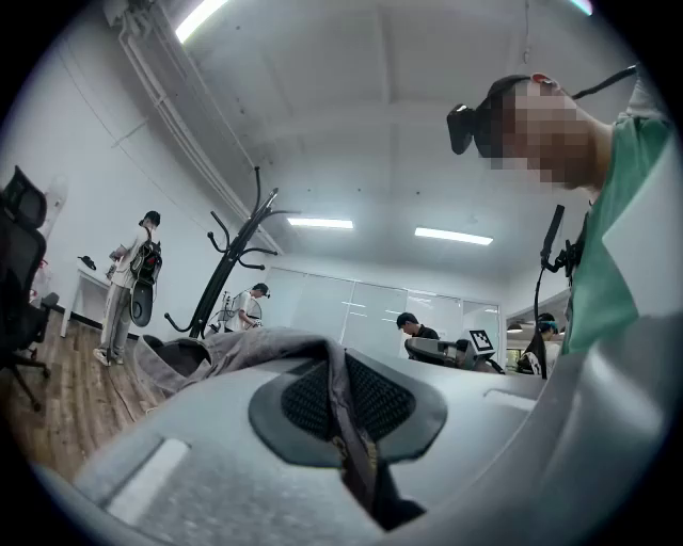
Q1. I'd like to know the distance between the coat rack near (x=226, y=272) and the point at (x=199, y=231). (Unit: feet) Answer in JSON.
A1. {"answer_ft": 9.5}

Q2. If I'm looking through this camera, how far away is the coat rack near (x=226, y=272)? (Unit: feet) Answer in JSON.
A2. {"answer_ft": 1.8}

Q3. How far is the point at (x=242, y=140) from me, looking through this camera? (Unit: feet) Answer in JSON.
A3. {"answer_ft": 7.4}

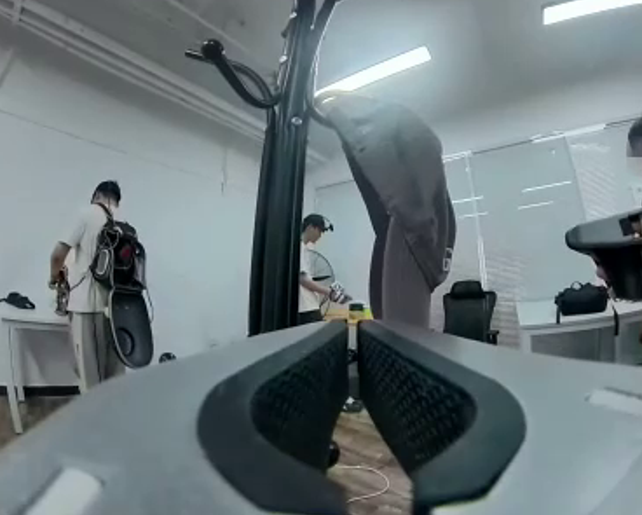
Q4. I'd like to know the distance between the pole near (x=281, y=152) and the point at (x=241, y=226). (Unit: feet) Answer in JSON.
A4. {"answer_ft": 10.5}

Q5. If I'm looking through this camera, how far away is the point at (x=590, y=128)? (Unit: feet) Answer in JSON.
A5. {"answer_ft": 5.7}

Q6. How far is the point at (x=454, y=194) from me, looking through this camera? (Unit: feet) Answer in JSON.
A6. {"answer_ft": 9.1}

